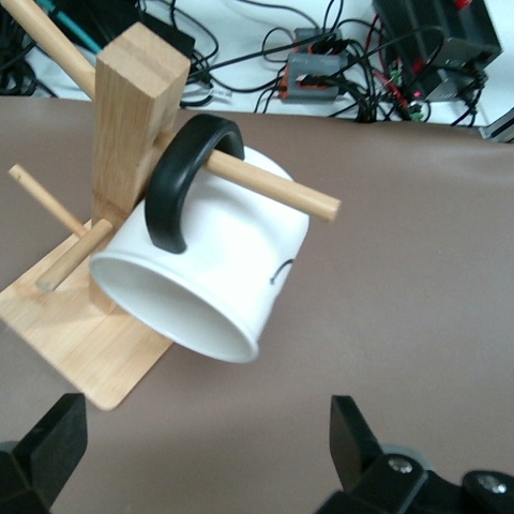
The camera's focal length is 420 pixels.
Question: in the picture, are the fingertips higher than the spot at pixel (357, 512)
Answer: Yes.

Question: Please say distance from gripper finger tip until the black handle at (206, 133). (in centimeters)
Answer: 11.3 centimeters, roughly.

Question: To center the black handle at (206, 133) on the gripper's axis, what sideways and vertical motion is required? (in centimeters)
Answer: It's 0.1 centimeters left and 11.2 centimeters up.

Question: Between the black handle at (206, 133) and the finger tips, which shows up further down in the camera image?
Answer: The finger tips are further down in the camera image.

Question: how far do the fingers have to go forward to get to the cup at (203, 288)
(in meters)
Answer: 0.014 meters forward.

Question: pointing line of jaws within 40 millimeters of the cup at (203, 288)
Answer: No

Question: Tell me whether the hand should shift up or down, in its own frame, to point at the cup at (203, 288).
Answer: It's up.

